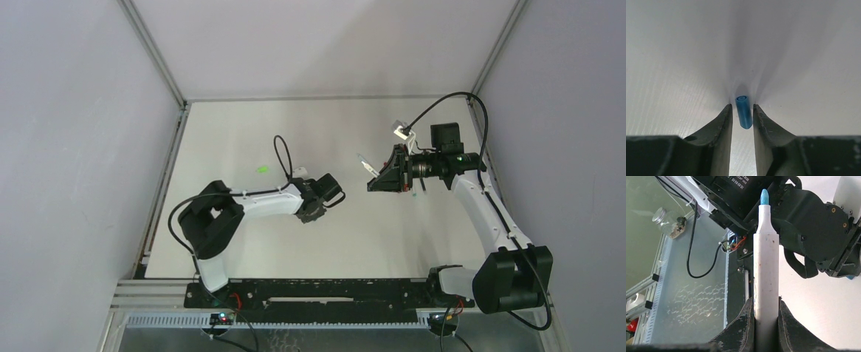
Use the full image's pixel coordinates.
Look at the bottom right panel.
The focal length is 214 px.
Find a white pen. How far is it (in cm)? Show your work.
Location: (765, 265)
Edges: (753, 293), (778, 293)
Size in pixels = 778 - 753 = 25 px
True size: about 1.3 cm
Depth = focal length * true size / size in pixels = 214 * 1.3 / 25 = 11.1 cm
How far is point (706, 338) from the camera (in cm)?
54.1
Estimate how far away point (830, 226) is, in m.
0.199
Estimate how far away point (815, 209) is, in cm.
18.7
